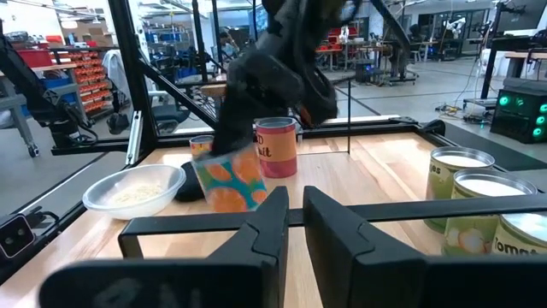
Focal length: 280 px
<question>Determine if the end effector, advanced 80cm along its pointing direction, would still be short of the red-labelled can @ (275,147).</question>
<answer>Nope.</answer>
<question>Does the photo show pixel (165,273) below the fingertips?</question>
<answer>Yep.</answer>
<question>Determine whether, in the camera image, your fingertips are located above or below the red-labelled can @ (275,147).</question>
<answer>Below.</answer>
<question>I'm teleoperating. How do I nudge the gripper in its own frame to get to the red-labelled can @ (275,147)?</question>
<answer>Left by 0.6cm; down by 8.7cm; forward by 31.1cm.</answer>
